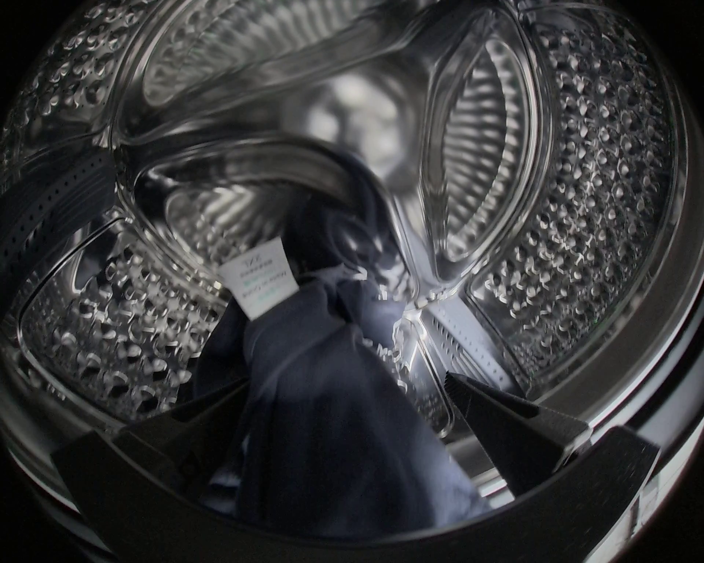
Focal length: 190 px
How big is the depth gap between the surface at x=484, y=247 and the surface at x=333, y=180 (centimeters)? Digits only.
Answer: 7.9
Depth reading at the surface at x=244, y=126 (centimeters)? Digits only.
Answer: 11.3
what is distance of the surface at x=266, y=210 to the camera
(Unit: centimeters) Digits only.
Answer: 17.2
